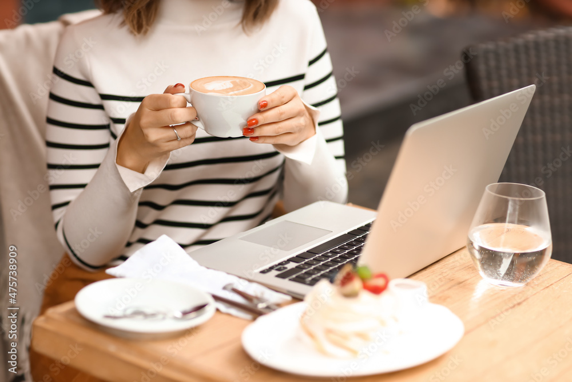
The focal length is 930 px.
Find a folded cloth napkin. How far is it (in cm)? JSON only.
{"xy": [190, 274], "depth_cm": 101.3}
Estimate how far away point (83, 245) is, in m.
1.307
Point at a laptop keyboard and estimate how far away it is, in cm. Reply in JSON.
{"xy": [322, 258], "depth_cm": 107.0}
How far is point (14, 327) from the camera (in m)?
1.507
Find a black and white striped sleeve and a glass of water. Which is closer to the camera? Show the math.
Black and white striped sleeve: pixel (83, 164), depth ≈ 135.4 cm
Glass of water: pixel (510, 233), depth ≈ 99.4 cm
Compare the depths: 99.4 < 135.4
Closer: glass of water
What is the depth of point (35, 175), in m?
1.525
